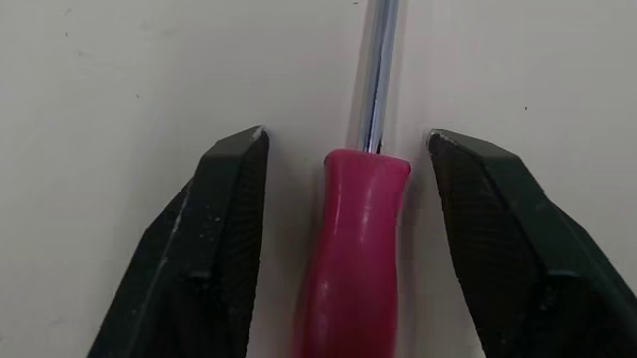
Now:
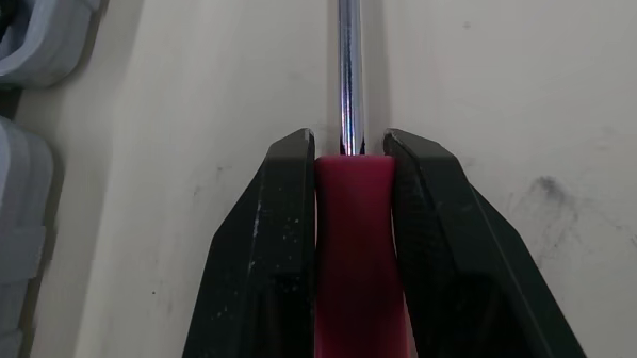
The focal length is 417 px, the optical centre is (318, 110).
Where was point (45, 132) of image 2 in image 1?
out of view
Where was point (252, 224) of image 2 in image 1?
on the gripper
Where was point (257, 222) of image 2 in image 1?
on the gripper
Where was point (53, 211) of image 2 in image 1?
out of view
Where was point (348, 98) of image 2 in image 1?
moved
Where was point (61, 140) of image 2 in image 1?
out of view
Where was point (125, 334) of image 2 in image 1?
out of view
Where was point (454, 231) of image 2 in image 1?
on the gripper
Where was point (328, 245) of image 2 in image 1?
moved
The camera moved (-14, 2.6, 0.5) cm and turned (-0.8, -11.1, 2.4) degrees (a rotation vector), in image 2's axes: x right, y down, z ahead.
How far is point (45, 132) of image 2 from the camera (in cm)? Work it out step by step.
In image 1: out of view, so can't triangulate
Estimated depth ≈ 12.1 cm
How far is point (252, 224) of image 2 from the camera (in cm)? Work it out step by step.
In image 1: it moves with the camera, so can't triangulate
Estimated depth ≈ 6.5 cm
